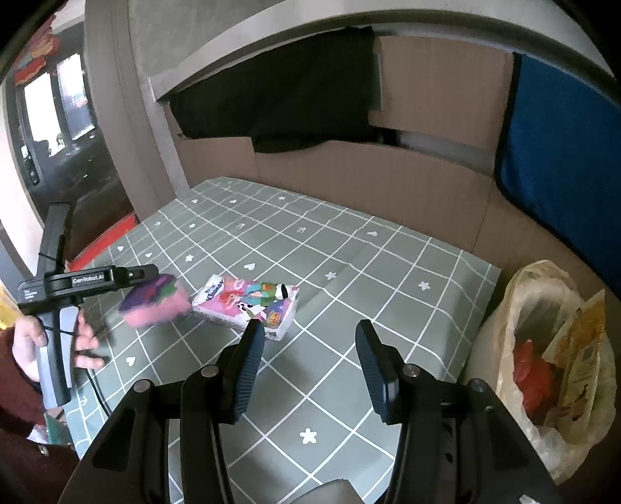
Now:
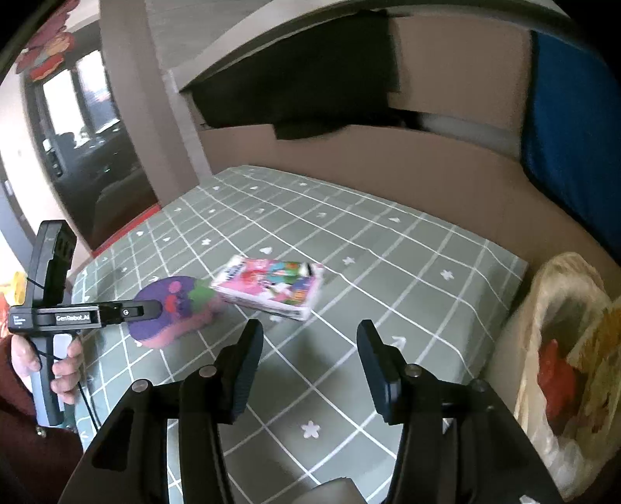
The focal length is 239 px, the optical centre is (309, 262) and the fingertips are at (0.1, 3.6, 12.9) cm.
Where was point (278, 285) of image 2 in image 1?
[254, 307]
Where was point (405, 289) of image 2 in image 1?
[385, 301]
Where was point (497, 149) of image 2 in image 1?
[473, 166]
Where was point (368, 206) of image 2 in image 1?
[347, 220]
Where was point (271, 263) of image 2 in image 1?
[248, 284]
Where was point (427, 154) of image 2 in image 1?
[404, 171]
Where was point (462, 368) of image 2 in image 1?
[442, 372]
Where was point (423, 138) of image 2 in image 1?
[401, 155]
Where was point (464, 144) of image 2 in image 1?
[441, 161]
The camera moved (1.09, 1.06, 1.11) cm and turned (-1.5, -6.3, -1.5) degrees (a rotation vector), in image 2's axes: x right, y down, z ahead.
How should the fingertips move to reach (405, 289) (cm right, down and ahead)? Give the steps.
Match in image 1: (385, 301)
Lens distortion: small
With the camera's turn undone = (385, 301) rotated by (1.5, 6.3, 1.5) degrees = (414, 299)
Shift in y = 299 - 289 = 10 px
Pixels from centre = 299 - 262 = 37 px
Depth = (focal length * move down - pixels from centre * move ahead) / shift = (239 * 1.06 - 37 * 1.11) / 10 = (253.34 - 41.07) / 10 = 212.27 / 10 = 21.2 cm
Right of the camera ~ 9.1 cm
Down from the camera ~ 2.6 cm
From the fingertips = (right, down, depth) - fingertips = (9.1, 2.6, 21.2) - (0.1, 3.6, 12.9) = (9.0, -1.0, 8.3) cm
Between the fingers? no
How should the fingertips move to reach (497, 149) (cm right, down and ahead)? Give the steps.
Match in image 1: (473, 166)
Lens distortion: too large to triangulate
Depth by eye ~ 17.9 cm
Right of the camera ~ 20.8 cm
Down from the camera ~ -12.5 cm
From the fingertips = (right, down, depth) - fingertips = (20.8, -12.5, 17.9) - (0.1, 3.6, 12.9) = (20.7, -16.1, 5.0) cm
Between the fingers? no
